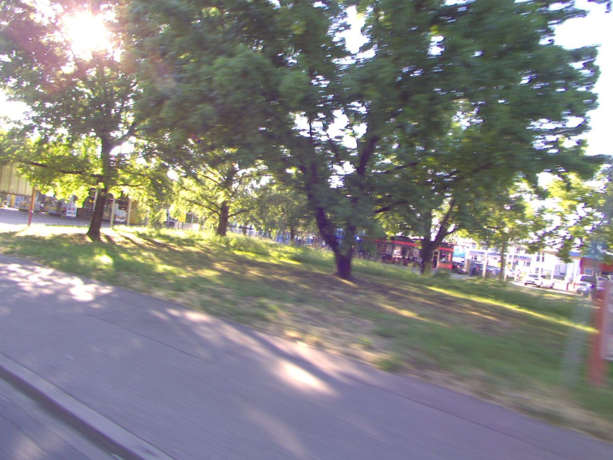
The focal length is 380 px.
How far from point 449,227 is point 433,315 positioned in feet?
42.4

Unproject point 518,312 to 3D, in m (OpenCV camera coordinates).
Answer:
(5.73, 2.16, 10.39)

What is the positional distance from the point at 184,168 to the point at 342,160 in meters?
7.37

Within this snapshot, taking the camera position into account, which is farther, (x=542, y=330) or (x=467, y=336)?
(x=542, y=330)

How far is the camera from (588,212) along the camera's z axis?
27233 millimetres

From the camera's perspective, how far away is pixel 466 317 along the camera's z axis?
8488mm

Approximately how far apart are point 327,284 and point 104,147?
12.4 meters

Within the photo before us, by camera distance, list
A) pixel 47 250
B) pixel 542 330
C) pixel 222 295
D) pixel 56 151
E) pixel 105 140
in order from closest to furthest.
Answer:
pixel 222 295 → pixel 542 330 → pixel 47 250 → pixel 56 151 → pixel 105 140

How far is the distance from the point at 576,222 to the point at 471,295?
1478 centimetres

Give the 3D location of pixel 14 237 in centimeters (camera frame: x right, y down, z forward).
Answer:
(-1058, 26, 1332)

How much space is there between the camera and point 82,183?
60.5 feet

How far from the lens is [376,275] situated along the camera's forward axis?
15179mm

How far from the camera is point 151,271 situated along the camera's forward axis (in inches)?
351

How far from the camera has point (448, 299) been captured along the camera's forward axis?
1085 centimetres

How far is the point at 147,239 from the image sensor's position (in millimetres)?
19868

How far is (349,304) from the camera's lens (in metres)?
8.09

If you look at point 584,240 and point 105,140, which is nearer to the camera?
point 105,140

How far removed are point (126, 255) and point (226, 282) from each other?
15.8 feet

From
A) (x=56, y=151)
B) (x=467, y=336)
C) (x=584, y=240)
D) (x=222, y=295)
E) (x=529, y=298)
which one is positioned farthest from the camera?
(x=584, y=240)

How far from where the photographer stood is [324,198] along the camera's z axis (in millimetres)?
10080

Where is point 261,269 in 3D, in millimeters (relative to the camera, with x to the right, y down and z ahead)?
(-1546, 1293, 12733)

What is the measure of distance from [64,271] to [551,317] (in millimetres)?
13016
